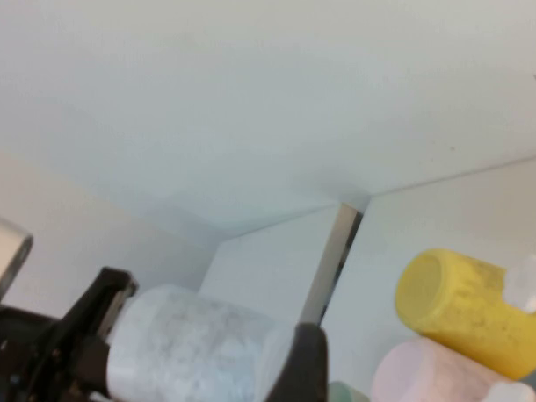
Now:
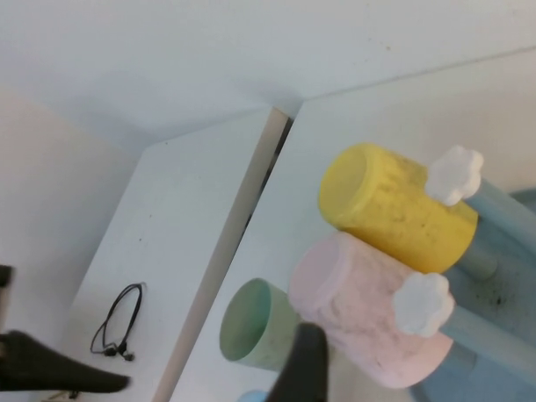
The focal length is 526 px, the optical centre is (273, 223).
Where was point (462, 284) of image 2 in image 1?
out of view
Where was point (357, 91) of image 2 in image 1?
[424, 187]
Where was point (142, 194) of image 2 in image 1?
[218, 288]
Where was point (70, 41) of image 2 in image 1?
[156, 154]
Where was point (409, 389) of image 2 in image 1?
out of view
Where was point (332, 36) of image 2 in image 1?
[397, 140]
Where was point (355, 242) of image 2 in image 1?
[436, 348]
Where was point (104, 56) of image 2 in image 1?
[185, 165]
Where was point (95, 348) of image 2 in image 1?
out of view
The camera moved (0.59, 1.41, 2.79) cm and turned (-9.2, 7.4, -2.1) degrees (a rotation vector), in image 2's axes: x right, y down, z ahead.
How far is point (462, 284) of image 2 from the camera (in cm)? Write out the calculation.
Same point in image 1: out of view, so can't triangulate
Depth by eye ~ 41.1 cm
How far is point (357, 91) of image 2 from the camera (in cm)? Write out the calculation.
Same point in image 1: (424, 187)
Lens distortion: small
With the camera's turn undone = (424, 187) rotated by (9.2, -7.4, 2.1) degrees = (358, 107)
Shift in y = 107 - 91 = 16 px
Pixels from centre = 107 - 223 = -116 px
Depth = (focal length * move down - pixels from centre * move ahead) / shift = (526 * 1.41 - (-116) * 2.79) / 16 = (741.66 - (-323.64)) / 16 = 1065.3 / 16 = 66.6 cm
